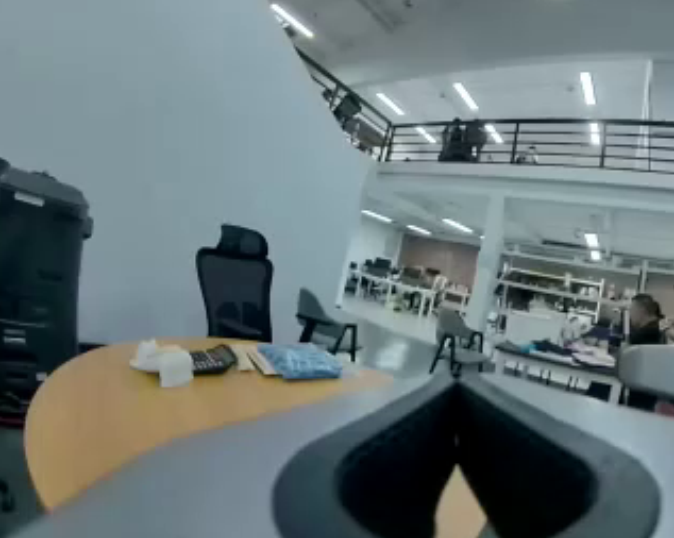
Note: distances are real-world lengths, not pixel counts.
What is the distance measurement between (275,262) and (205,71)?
1465mm

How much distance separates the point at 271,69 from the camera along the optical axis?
2.191 metres

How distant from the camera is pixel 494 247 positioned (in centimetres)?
361.3

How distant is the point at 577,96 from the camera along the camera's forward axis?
375.2 centimetres

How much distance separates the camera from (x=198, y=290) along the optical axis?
90.04 inches

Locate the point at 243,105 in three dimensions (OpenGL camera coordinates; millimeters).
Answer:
(-704, 1089, -2150)

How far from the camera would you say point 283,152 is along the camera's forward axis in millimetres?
2496

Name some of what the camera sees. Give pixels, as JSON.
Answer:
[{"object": "table", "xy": [124, 417]}]

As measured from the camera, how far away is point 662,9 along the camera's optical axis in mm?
1709

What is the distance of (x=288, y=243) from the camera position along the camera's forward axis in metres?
2.755

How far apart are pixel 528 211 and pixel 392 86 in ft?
11.835

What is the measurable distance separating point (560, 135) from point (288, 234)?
12.054 ft

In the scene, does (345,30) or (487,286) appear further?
(345,30)

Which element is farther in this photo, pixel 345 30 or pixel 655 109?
pixel 345 30

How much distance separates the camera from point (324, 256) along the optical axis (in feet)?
10.128

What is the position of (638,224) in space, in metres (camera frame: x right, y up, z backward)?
(3.927, 0.481, -2.958)

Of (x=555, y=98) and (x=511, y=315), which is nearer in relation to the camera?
(x=511, y=315)

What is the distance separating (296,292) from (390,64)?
4.114 meters
